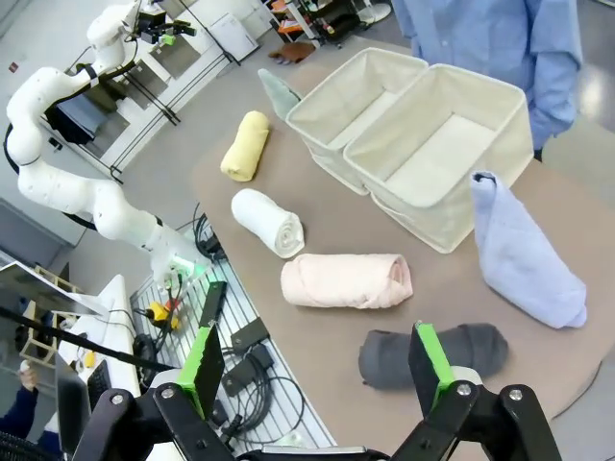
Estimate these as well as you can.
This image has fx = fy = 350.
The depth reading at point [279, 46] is 137 in.
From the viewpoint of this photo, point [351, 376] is 21 in away.
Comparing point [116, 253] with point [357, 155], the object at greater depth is point [116, 253].
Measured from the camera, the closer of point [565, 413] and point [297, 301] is point [565, 413].
